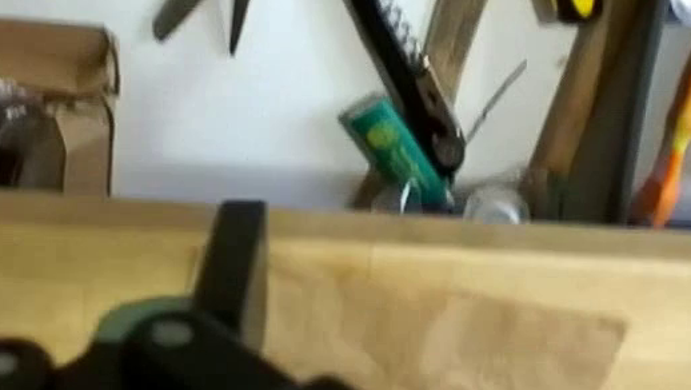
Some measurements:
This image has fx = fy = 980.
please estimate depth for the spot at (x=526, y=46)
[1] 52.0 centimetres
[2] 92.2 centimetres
1
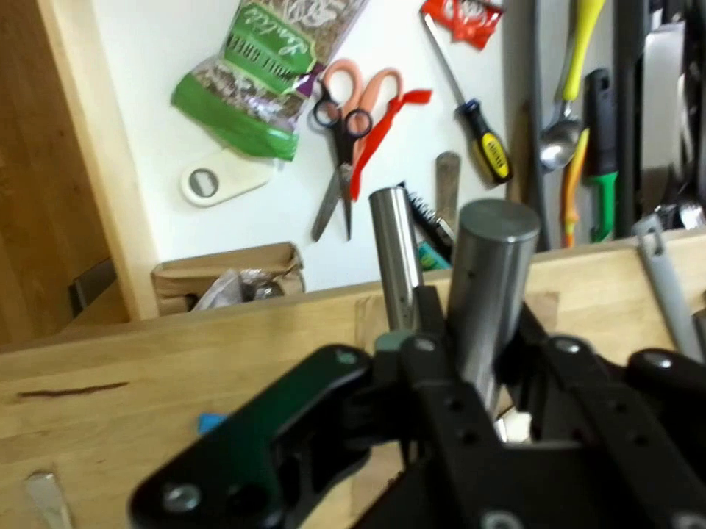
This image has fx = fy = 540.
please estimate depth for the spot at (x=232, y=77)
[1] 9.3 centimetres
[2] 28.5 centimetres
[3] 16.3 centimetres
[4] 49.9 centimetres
4
